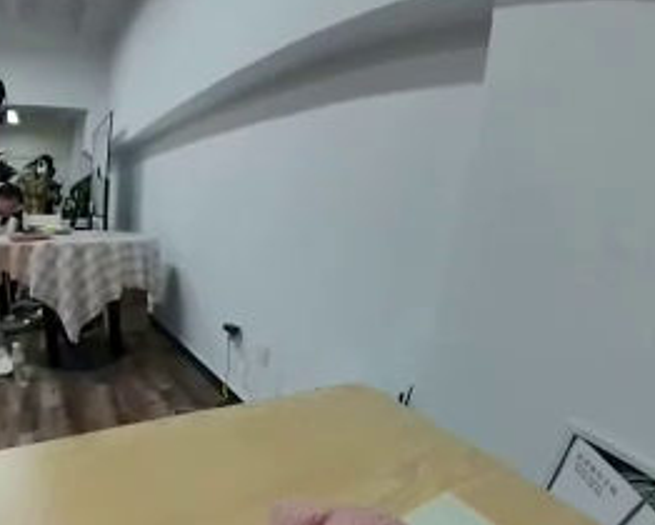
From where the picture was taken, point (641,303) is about 0.50 m away.
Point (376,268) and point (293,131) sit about 0.67 m from each other.
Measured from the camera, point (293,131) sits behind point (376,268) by 0.37 m.
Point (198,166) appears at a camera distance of 2.15 m.
